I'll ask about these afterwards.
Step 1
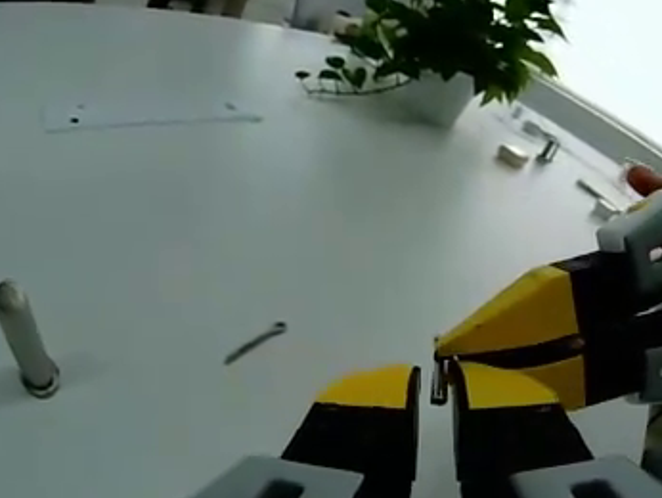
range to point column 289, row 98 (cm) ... 62
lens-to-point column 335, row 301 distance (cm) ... 31
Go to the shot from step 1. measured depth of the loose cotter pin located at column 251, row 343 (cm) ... 25
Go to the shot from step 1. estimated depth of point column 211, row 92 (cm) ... 53
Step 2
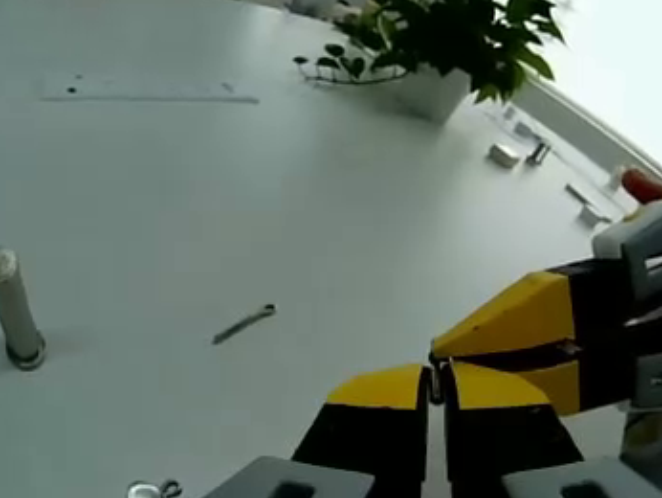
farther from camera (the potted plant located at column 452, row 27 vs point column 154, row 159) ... potted plant located at column 452, row 27
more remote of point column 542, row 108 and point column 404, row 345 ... point column 542, row 108
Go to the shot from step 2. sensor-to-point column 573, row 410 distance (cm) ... 11
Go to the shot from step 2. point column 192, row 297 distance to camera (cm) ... 25
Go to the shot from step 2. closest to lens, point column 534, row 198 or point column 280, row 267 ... point column 280, row 267
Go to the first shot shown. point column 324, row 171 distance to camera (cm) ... 47
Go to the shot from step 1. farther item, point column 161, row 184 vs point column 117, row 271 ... point column 161, row 184
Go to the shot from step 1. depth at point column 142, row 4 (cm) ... 224
